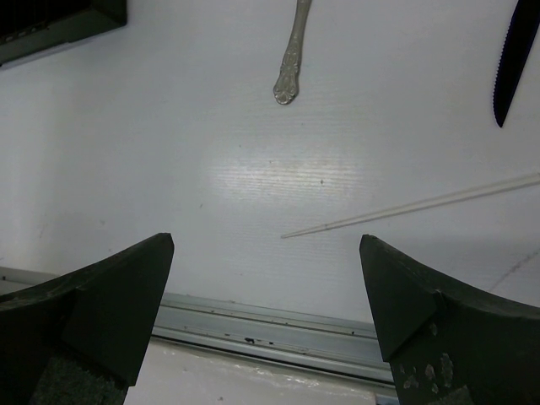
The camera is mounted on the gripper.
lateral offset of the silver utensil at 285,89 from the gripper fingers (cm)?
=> Right 1.3 centimetres.
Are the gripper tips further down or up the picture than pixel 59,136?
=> Down.
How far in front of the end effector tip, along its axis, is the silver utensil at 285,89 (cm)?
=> 22.9 centimetres.
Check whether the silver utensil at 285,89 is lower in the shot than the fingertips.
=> No.
